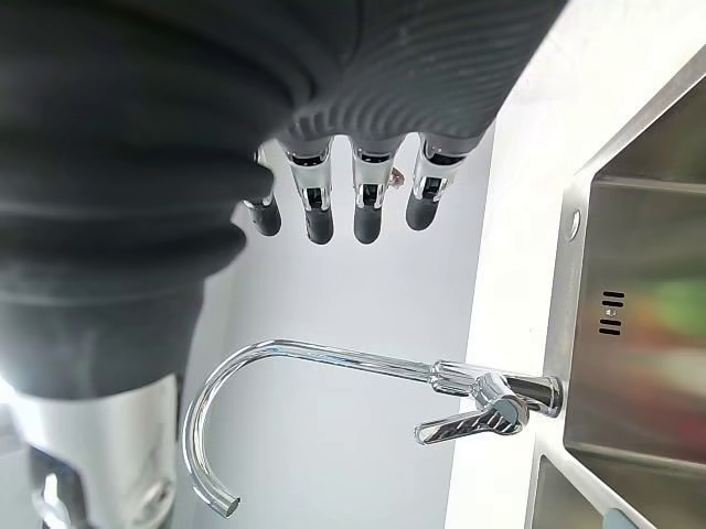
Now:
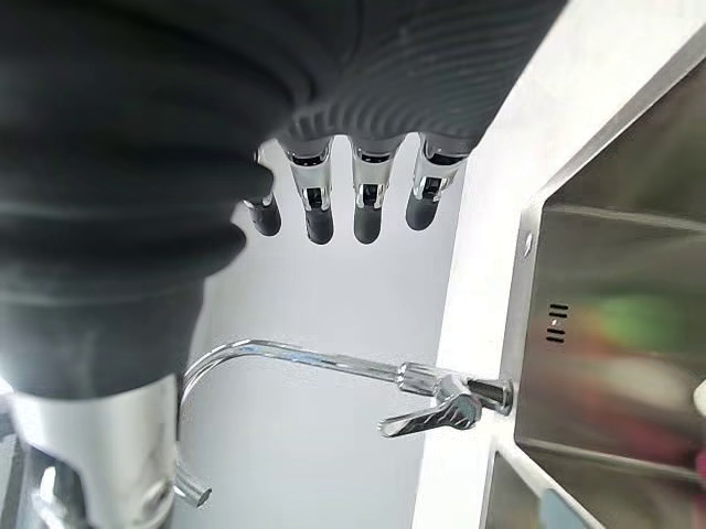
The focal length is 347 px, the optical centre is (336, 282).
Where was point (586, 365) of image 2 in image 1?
[645, 358]
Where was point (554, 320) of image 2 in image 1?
[608, 309]
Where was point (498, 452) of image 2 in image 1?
[544, 456]
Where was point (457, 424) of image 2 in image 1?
[500, 428]
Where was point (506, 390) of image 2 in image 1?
[554, 389]
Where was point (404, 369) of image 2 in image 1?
[438, 368]
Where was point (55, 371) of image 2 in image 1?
on the gripper
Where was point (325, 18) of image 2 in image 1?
on the gripper
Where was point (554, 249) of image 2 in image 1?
[604, 230]
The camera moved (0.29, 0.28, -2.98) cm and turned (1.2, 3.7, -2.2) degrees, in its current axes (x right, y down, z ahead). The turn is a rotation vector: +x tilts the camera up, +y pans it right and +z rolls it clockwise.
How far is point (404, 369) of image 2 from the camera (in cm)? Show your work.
In image 1: (438, 368)
Lens distortion: small
With the camera's turn undone = (438, 368) rotated by (-1.2, -3.7, 2.2) degrees = (411, 378)
Shift in y = 378 - 369 = 9 px, too small to triangulate
Depth: about 49.0 cm
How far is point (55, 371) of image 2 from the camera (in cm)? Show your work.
In image 1: it moves with the camera, so can't triangulate
Depth: about 4.9 cm
